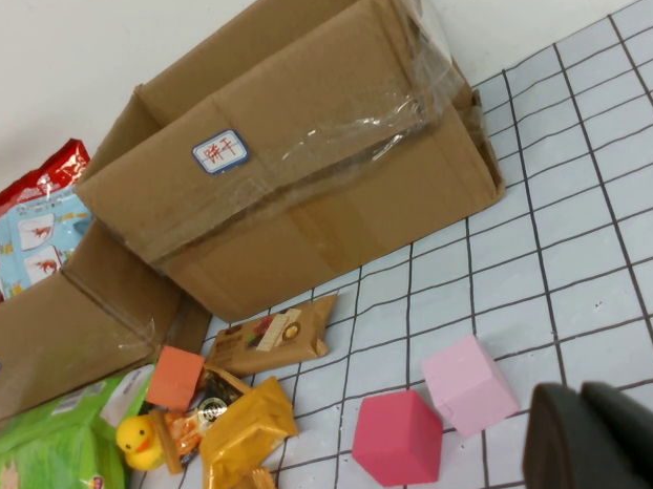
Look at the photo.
1. Please tell me the depth of pixel [641, 391] as seen from the camera.
That's 319 millimeters.
2. is pixel [398, 437] more distant from the lens than pixel [25, 305]
No.
3. Between pixel [641, 391] and pixel [646, 298], how far is it?
About 59 millimeters apart.
4. Find the depth of pixel [142, 71].
Somewhere near 636 millimeters.
